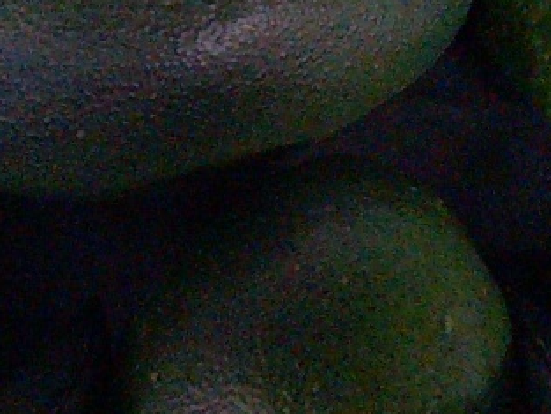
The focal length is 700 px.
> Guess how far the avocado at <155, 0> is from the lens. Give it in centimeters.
7.9 centimeters
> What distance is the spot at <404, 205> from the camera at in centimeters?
9.2 centimeters
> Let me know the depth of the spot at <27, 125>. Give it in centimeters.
8.1 centimeters
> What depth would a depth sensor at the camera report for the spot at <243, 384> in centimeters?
7.8 centimeters
